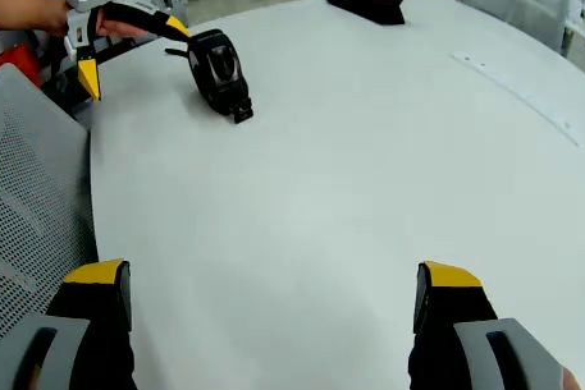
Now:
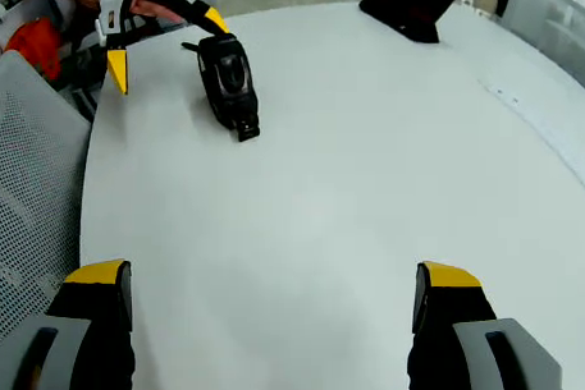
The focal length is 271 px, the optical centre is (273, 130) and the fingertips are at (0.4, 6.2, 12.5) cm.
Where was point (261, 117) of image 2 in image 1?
[252, 101]
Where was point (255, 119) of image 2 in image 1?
[248, 102]
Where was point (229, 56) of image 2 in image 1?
[220, 47]
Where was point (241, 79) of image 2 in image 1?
[231, 67]
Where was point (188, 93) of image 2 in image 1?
[180, 90]
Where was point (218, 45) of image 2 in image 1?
[207, 39]
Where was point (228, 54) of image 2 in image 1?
[218, 45]
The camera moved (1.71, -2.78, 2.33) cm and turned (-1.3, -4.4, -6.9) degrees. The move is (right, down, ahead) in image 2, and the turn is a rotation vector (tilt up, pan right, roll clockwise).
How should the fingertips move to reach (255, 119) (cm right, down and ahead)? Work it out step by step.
Match in image 1: (248, 102)
Lens distortion: small
Corrected for the turn = (248, 102) rotated by (1.3, 4.4, 6.9) degrees = (273, 94)
Parallax in y = 94 - 119 = -25 px
Pixels from centre = 94 - 130 = -36 px
Depth = (focal length · move down - pixels from centre · move ahead) / parallax = (271 · (-2.78) - (-36) · 2.33) / (-25) = (-753.38 - (-83.88)) / (-25) = -669.5 / (-25) = 26.8 cm
Right of the camera = (x - centre x) · depth / focal length = (255 - 273) · 26.8 / 271 = -1.8 cm
Down from the camera = (y - centre y) · depth / focal length = (119 - 130) · 26.8 / 271 = -1.1 cm
From the fingertips = (right, down, depth) - fingertips = (-1.8, -1.1, 26.8) - (0.4, 6.2, 12.5) = (-2.2, -7.3, 14.3) cm
Between the fingers? no
